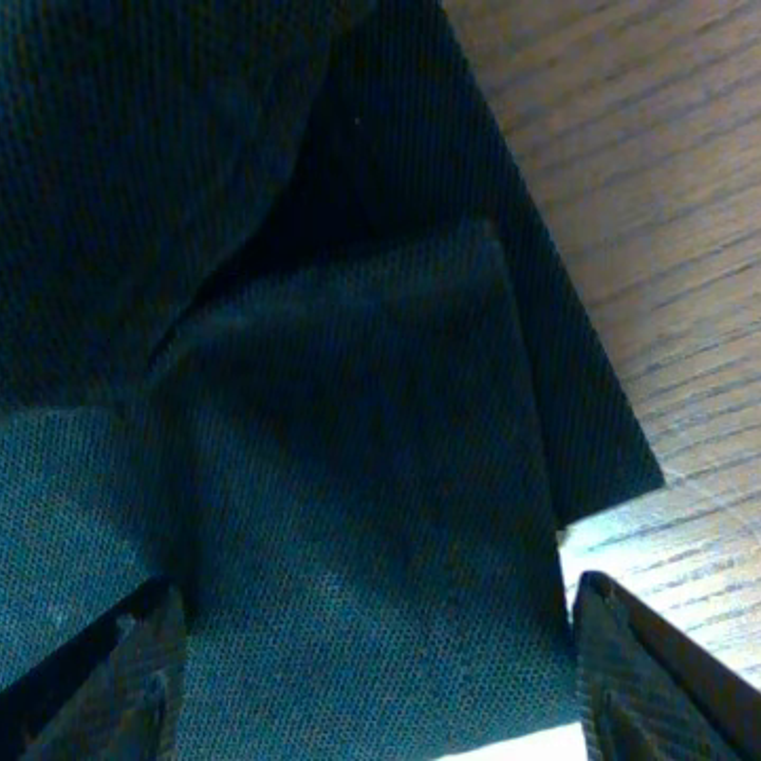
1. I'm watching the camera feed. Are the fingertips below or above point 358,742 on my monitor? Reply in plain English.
The fingertips appear above point 358,742 in the picture.
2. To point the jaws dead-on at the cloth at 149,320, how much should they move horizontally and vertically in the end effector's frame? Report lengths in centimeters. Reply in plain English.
To center the cloth at 149,320 on the tool axis, the gripper moves 2.9 centimeters to the left and 4.1 centimeters up.
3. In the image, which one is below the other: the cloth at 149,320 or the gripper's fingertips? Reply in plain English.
In the image, the gripper's fingertips are below the cloth at 149,320.
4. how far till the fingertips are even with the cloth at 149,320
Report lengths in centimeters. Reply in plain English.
Projected onto the approach axis, the distance from the fingertips to the cloth at 149,320 comes to 1.2 centimeters.
